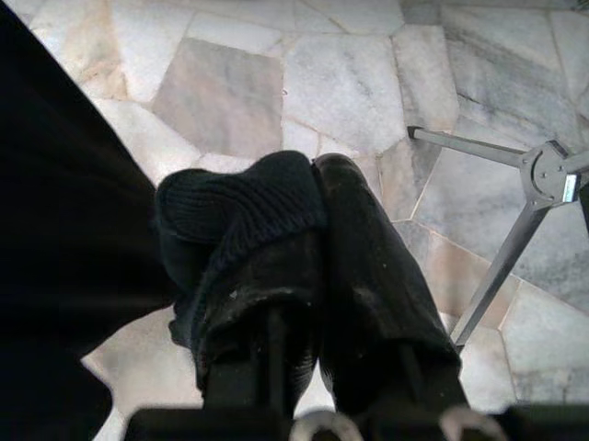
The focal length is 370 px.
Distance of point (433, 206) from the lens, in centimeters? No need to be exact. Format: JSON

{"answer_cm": 79}

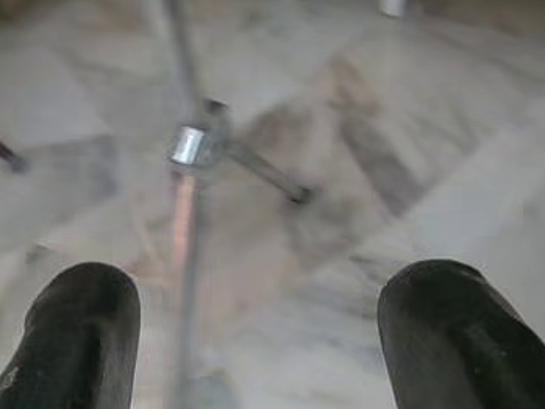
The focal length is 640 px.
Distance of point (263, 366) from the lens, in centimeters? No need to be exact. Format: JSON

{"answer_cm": 80}

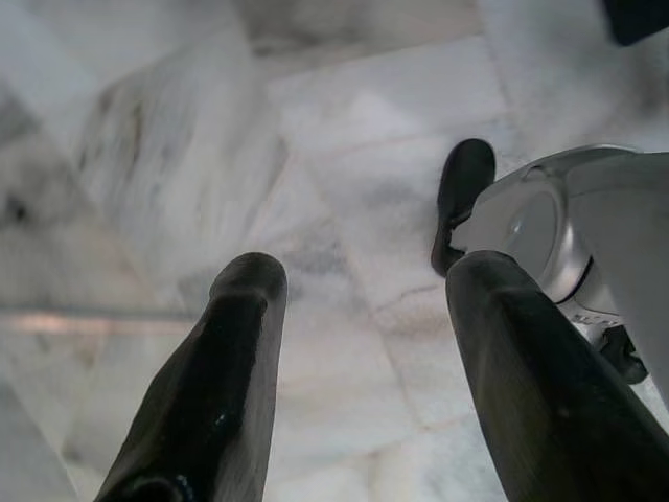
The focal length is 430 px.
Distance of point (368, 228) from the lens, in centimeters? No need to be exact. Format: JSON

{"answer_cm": 62}

